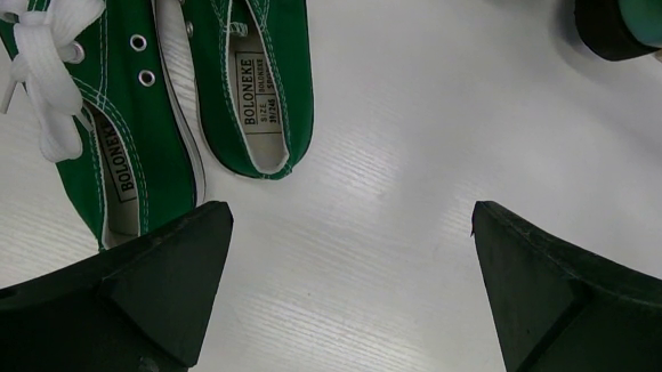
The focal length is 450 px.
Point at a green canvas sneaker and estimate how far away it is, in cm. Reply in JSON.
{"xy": [77, 30], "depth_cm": 17.2}
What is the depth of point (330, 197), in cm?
31.1
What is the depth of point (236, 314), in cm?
29.1
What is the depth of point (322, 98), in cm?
30.6
